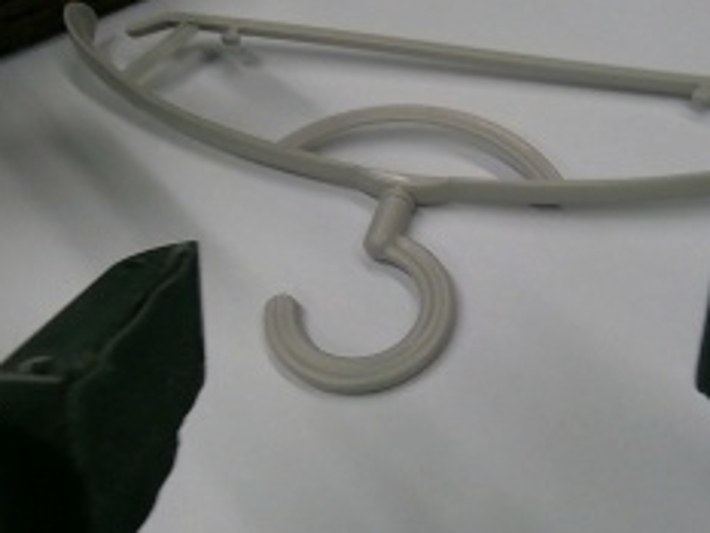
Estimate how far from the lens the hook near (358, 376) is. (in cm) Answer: 21.5
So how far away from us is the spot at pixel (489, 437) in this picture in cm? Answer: 19.9
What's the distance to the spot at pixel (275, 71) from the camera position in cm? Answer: 34.2
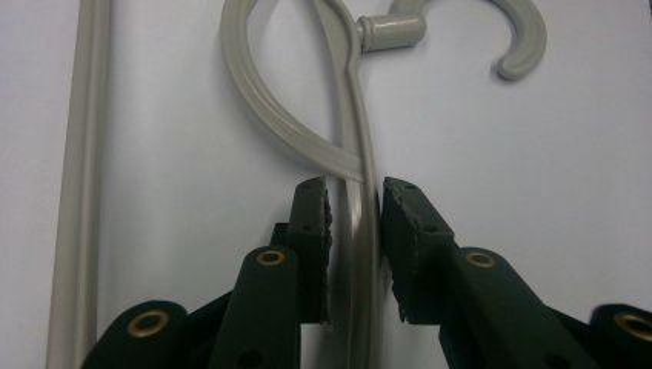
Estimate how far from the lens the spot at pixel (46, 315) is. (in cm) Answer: 8.8
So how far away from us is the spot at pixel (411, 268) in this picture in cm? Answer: 7.6
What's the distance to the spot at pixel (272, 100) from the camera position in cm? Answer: 10.4
